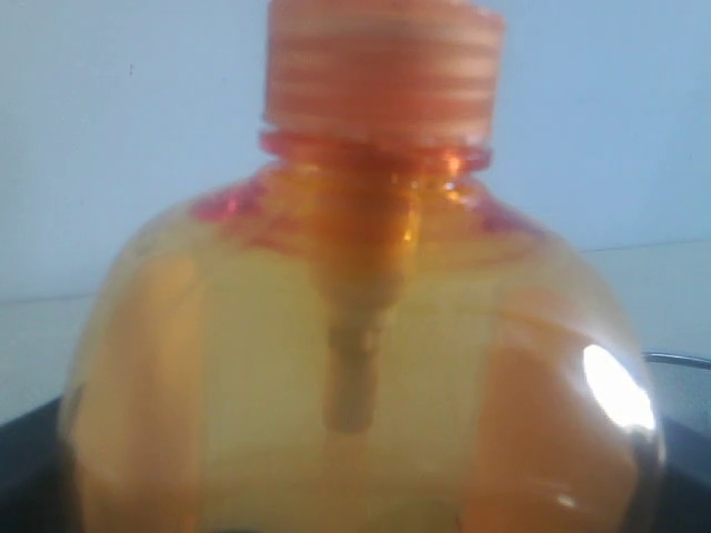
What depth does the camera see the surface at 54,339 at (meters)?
0.396m
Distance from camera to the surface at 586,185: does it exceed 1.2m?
no
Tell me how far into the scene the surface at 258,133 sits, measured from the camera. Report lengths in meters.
0.426m
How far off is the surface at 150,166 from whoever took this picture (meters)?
0.416m
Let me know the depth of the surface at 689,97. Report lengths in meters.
0.503m
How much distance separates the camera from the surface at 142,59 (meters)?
0.384m
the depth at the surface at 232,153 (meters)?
0.426m
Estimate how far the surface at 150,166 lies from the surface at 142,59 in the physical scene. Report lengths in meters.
0.077m
